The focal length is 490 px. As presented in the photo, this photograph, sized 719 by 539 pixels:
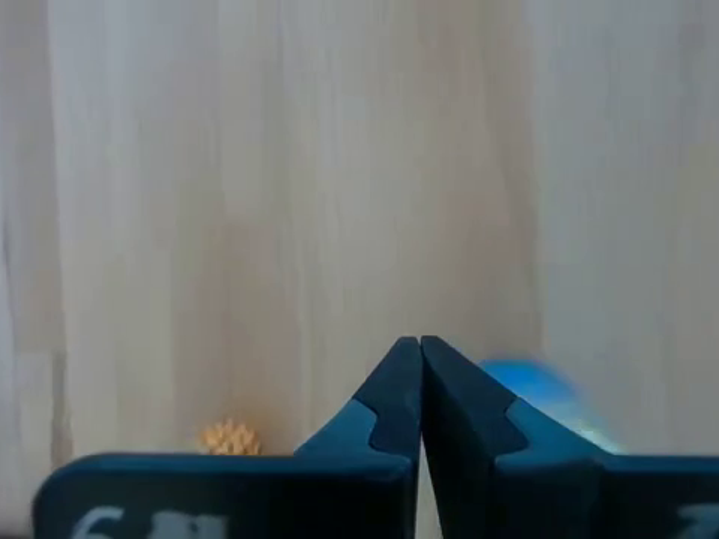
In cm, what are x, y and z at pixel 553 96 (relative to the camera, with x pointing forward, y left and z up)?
(20.0, -8.1, 7.2)

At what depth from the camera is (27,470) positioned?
41.9cm

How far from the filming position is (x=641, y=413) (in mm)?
202

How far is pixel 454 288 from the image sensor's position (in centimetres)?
21.0

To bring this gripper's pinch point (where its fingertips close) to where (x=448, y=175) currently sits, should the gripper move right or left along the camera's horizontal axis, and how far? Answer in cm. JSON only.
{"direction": "right", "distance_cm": 2.6}

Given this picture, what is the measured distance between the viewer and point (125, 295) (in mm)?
395

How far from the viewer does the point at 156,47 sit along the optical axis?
37.6 centimetres

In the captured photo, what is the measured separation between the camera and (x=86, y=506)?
0.036 meters

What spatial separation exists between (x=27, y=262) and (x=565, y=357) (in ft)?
1.367

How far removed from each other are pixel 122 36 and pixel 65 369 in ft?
0.896

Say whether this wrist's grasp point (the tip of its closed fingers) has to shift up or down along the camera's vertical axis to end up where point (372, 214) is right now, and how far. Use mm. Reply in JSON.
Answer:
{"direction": "up", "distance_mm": 44}

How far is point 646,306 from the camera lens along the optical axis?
20.0 cm

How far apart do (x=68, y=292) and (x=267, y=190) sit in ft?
0.622

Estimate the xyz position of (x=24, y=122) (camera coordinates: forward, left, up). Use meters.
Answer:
(0.395, 0.271, 0.119)

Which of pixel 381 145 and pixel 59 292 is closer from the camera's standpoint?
pixel 381 145

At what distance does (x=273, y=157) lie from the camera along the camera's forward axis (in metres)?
0.370

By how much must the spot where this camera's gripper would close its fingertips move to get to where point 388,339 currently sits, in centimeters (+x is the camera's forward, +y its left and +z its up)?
(10.7, -0.1, -1.1)

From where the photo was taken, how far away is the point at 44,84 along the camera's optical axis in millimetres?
390

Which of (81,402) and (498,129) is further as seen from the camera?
(81,402)

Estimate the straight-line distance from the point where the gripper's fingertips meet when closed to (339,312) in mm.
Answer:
111

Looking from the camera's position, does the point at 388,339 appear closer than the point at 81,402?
Yes

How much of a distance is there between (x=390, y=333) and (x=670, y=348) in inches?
4.66

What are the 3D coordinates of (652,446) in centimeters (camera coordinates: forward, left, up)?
(20.3, -12.6, -7.6)

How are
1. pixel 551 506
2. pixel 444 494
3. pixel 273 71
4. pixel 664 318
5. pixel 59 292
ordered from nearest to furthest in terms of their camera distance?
pixel 551 506 → pixel 444 494 → pixel 664 318 → pixel 273 71 → pixel 59 292

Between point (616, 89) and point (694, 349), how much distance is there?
113mm

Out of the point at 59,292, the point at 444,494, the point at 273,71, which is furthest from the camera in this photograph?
the point at 59,292

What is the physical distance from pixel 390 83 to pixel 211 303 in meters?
0.244
